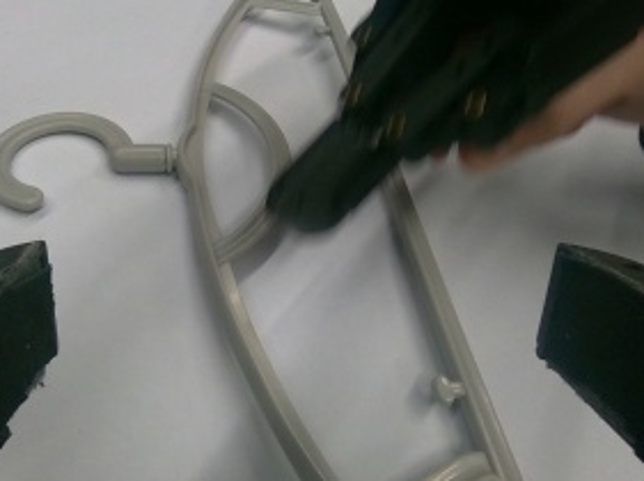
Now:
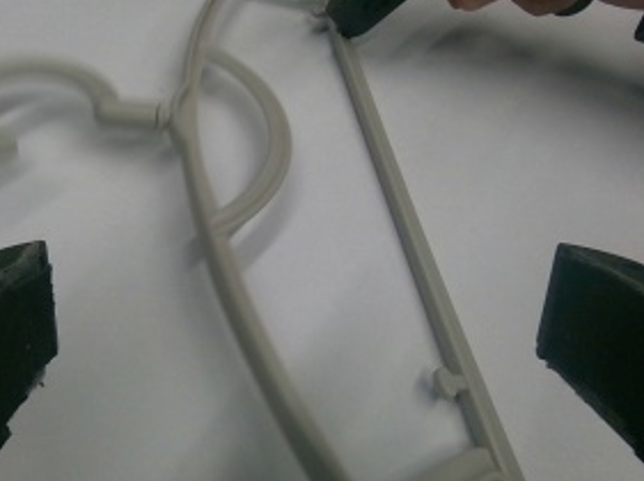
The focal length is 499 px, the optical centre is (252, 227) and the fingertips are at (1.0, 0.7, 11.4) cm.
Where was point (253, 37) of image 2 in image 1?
[255, 64]
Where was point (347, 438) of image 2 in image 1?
[337, 442]
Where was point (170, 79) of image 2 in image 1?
[178, 118]
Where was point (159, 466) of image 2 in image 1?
[165, 468]
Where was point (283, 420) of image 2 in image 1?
[274, 423]
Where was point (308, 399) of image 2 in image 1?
[298, 404]
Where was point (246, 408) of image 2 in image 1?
[244, 413]
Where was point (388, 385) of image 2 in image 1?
[382, 392]
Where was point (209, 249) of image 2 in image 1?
[210, 273]
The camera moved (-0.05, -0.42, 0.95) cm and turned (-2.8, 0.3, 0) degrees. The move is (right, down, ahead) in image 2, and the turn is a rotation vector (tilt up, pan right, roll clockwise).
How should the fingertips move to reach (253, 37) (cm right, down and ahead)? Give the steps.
Match in image 1: (255, 64)
Lens distortion: small
With the camera's turn undone = (255, 64) rotated by (2.8, -0.3, 0) degrees = (252, 37)
Parallax in x = 252 − 253 = -1 px, too small to triangulate
Depth by eye ≈ 30.0 cm
Right of the camera = (x − centre x) × depth / focal length = (253 − 252) × 30.0 / 499 = 0.1 cm
Down from the camera = (y − centre y) × depth / focal length = (37 − 227) × 30.0 / 499 = -11.4 cm
From the fingertips = (right, down, depth) − fingertips = (0.1, -11.4, 30.0) − (1.0, 0.7, 11.4) = (-0.9, -12.1, 18.6) cm
Would the fingertips close on that exact spot? no
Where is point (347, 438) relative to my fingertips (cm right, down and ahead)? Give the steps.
Match in image 1: (337, 442)
Lens distortion: small
With the camera's turn undone = (337, 442) rotated by (2.8, -0.3, 0) degrees = (333, 413)
Parallax in y = 413 − 438 = -25 px
Pixels from centre = 413 − 227 = 186 px
Depth = (focal length × move down − pixels from centre × move ahead) / parallax = (499 × (-0.42) − 186 × 0.95) / (-25) = (-209.58 − 176.7) / (-25) = -386.28 / (-25) = 15.5 cm
Right of the camera = (x − centre x) × depth / focal length = (347 − 252) × 15.5 / 499 = 3.0 cm
Down from the camera = (y − centre y) × depth / focal length = (438 − 227) × 15.5 / 499 = 6.6 cm
From the fingertips = (right, down, depth) − fingertips = (3.0, 6.6, 15.5) − (1.0, 0.7, 11.4) = (2.0, 5.9, 4.1) cm
Would the fingertips close on that exact spot? no
